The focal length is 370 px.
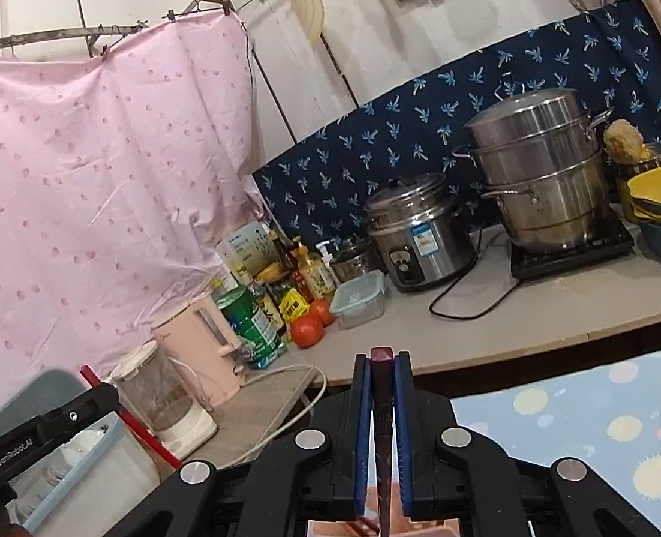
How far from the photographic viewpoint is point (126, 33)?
96.3 cm

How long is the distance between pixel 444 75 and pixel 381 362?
1.042 m

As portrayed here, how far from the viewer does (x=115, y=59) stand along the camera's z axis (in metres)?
0.937

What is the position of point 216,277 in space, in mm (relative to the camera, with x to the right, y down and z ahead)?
(-375, 28, 1185)

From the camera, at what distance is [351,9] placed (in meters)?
1.046

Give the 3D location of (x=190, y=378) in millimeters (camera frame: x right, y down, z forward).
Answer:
(-336, 253, 807)

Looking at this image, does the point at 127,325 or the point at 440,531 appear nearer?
the point at 440,531

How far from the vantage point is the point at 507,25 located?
2.843 ft

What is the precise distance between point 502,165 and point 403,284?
1.351ft

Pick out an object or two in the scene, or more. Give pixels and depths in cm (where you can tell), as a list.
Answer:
- dotted blue cloth [651, 448]: 27.3 cm
- dark chopstick [384, 471]

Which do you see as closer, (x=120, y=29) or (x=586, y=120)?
(x=586, y=120)

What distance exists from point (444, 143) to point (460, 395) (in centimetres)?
72.4

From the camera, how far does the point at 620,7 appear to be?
0.580 metres

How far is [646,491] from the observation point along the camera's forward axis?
233 millimetres

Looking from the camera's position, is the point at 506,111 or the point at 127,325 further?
the point at 127,325

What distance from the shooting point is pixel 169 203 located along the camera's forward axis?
1090 millimetres

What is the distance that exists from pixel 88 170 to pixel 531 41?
49.49 inches

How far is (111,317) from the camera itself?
82.6 cm
